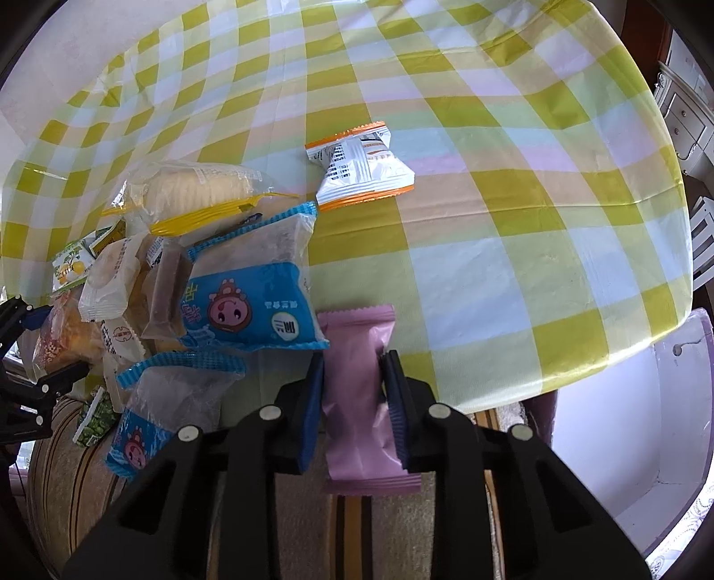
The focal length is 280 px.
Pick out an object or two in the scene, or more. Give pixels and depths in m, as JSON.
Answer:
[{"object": "orange-edged pouch", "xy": [361, 168], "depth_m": 0.146}, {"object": "blue pack", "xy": [250, 307], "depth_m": 0.103}, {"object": "pink wrapper", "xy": [357, 401], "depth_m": 0.099}]

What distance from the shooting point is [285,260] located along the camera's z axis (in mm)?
114

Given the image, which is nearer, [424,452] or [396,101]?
[424,452]

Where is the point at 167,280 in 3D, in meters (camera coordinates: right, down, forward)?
(-0.105, -0.007, 0.127)

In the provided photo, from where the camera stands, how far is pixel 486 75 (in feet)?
0.68

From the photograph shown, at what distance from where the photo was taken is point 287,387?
3.71 inches

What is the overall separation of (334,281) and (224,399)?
8.9 centimetres

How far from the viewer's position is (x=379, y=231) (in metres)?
0.15

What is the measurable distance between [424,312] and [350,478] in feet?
0.28

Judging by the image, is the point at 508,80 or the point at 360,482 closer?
the point at 360,482

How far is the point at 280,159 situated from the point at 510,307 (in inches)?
7.50

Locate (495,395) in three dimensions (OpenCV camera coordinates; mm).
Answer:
(69, 50, 117)

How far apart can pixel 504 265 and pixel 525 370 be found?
0.194 ft

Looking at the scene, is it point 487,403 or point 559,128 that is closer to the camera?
point 487,403

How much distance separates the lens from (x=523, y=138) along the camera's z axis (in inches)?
6.89

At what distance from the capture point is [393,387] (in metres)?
0.09

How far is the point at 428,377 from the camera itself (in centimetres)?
12.3

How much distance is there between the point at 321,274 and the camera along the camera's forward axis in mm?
149
